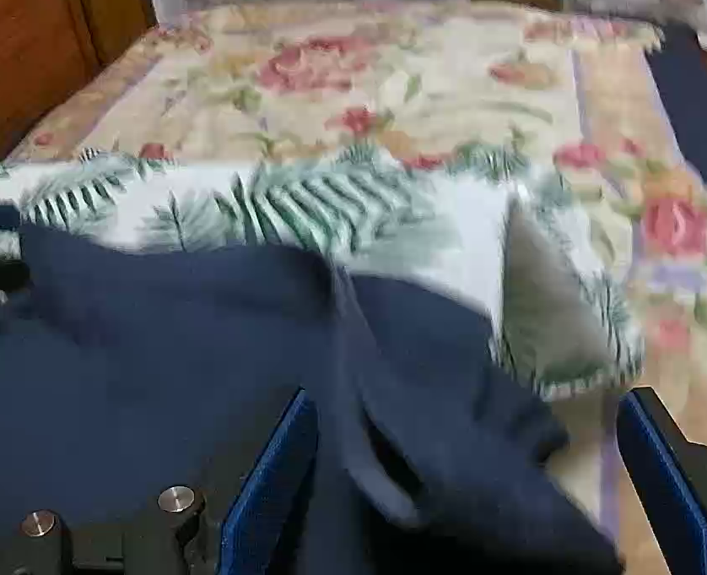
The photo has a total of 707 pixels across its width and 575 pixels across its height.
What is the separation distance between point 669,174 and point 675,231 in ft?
0.486

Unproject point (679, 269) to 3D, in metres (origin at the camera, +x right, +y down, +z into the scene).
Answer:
(0.394, -0.019, 0.566)

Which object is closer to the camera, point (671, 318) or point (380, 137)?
point (671, 318)

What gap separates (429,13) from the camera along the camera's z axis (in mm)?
1238

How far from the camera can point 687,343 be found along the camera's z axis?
0.494m

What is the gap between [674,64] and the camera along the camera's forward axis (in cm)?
96.6

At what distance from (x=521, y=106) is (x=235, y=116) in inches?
21.13

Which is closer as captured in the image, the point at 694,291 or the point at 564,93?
the point at 694,291

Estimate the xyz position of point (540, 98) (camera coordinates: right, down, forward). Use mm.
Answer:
(334, -349, 896)

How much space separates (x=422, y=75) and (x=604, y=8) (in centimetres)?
116.4

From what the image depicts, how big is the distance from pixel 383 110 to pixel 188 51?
0.677 meters

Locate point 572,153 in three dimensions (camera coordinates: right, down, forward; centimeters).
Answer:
(33.7, -21.1, 76.8)

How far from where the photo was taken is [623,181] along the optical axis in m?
0.707

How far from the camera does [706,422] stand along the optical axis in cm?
42.7

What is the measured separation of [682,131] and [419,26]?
68.4cm

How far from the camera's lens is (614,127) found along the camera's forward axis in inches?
31.83

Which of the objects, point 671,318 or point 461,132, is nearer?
point 671,318

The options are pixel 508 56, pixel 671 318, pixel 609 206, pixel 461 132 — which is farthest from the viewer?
pixel 508 56

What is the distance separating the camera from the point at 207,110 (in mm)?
1012

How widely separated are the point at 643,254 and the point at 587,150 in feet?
0.815

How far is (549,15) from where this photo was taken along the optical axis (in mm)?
1174

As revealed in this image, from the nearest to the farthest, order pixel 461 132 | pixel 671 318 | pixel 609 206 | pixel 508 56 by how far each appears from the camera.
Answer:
1. pixel 671 318
2. pixel 609 206
3. pixel 461 132
4. pixel 508 56

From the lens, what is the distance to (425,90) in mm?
952
